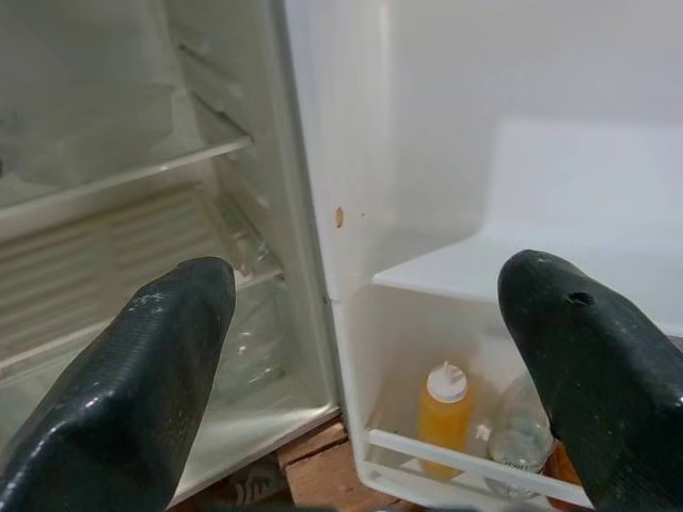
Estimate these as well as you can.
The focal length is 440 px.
Looking at the point at (429, 472) and the point at (126, 264), the one further back is the point at (126, 264).
By my estimate, the point at (455, 224) is 14 inches from the camera.
The point at (340, 150) sits 11 inches from the camera.
Between the point at (434, 286) and the point at (424, 432), the one that comes first in depth is the point at (434, 286).
From the lens, the point at (382, 69) is about 11 inches away.
Straight-line distance, the point at (424, 432) to the point at (429, 472): 2 inches.
